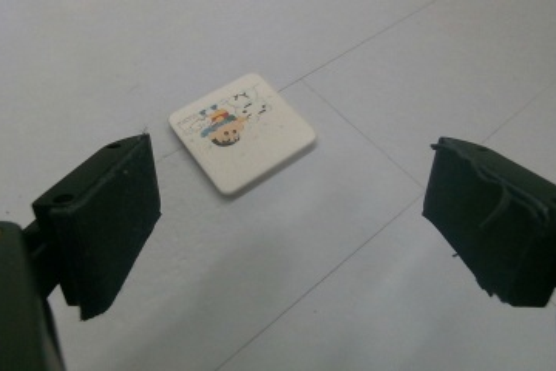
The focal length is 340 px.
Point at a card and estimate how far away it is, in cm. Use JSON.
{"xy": [243, 132], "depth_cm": 16.7}
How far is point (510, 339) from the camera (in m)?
0.127
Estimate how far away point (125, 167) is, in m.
0.081
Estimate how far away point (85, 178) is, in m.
0.073
